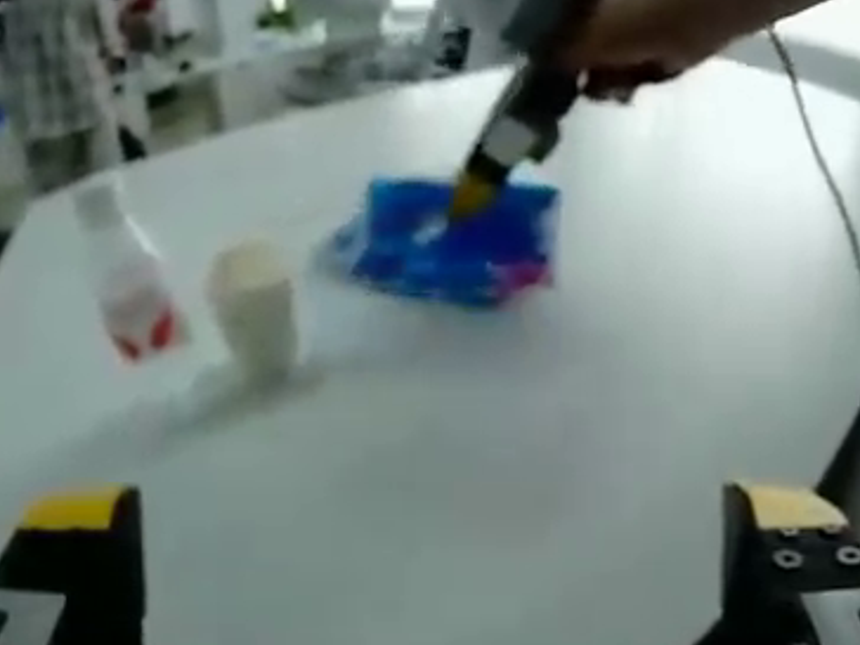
Report x, y, z in cm for the bottle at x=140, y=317, relative to the camera, with axes x right, y down, z forward.
-17.5, 2.1, 27.3
Hey, could you tell me where the cup sits relative to the gripper camera? Give me x, y, z in cm, with the axes defined as x right, y down, z forward.
-11.2, 0.7, 31.0
Give me the signed offset of the blue tissue pack from the camera along each of the axes x right, y down, z forward, in cm.
4.3, -1.7, 31.8
